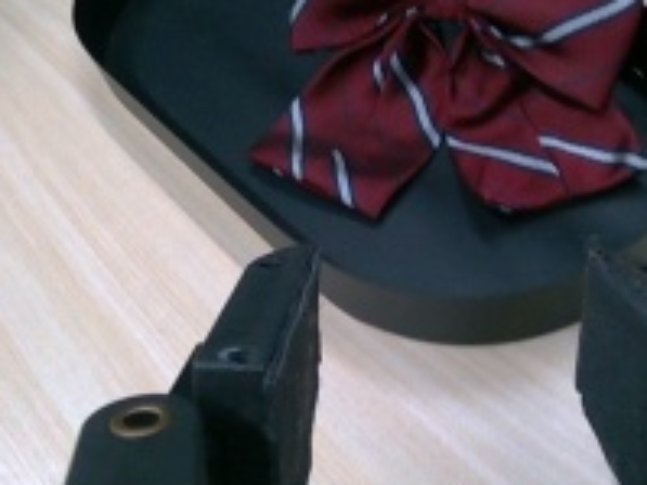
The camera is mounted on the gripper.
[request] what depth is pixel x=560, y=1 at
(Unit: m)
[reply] 0.235 metres
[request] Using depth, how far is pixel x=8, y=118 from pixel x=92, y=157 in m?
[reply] 0.060 metres
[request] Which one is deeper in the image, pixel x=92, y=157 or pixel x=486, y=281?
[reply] pixel x=92, y=157
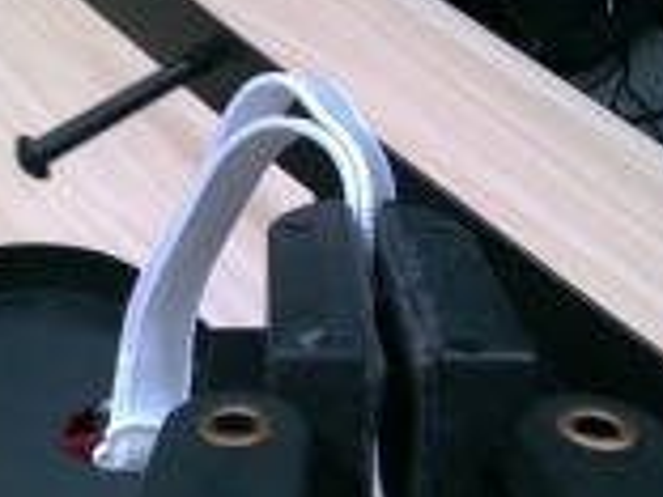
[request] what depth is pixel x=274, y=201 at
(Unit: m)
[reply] 0.410 metres
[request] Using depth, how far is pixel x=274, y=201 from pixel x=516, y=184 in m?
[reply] 0.113 metres
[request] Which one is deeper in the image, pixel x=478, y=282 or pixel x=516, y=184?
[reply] pixel x=516, y=184
